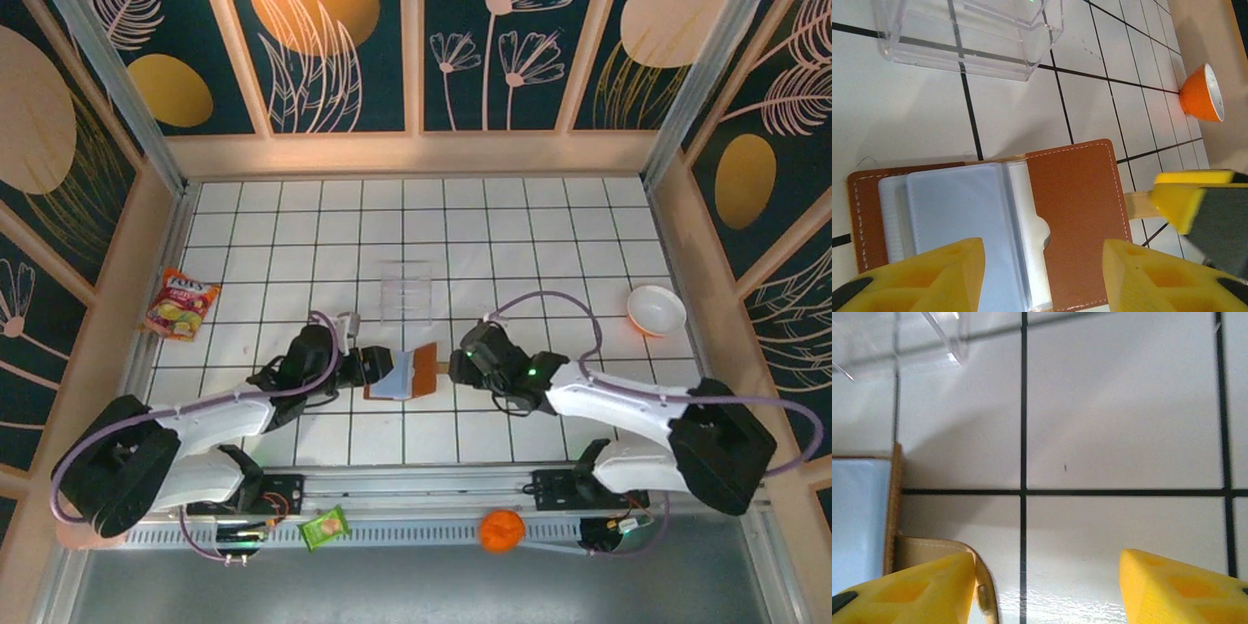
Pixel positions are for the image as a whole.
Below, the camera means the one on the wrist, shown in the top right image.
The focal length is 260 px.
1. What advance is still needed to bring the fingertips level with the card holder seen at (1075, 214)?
Roughly 6.4 cm ahead of the tips.
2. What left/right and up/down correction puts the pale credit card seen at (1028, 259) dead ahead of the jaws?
About 0.8 cm to the left and 5.4 cm down.
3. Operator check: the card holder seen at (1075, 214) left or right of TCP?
I'd say right.
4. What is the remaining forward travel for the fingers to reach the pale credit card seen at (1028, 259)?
4.5 cm.
